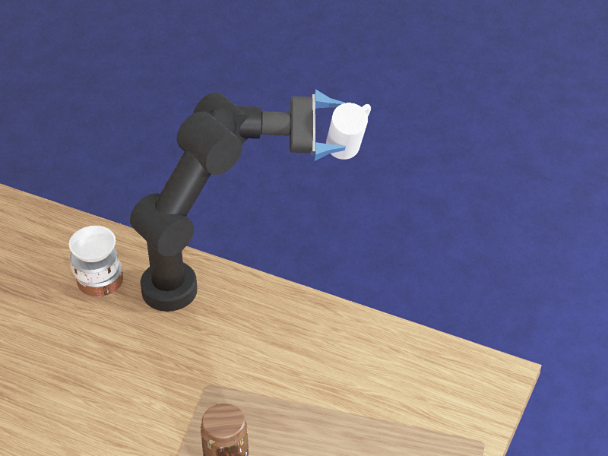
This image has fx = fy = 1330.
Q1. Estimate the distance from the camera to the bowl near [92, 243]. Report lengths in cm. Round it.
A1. approximately 242 centimetres

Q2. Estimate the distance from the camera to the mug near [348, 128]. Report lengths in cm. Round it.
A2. approximately 244 centimetres

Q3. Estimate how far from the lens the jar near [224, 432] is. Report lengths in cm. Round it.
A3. approximately 202 centimetres

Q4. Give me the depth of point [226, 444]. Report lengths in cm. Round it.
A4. approximately 203 centimetres

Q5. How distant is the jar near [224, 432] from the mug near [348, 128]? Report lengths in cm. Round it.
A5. approximately 68 centimetres

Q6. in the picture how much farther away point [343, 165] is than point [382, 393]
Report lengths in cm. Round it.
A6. approximately 163 centimetres

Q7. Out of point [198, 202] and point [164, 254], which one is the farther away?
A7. point [198, 202]

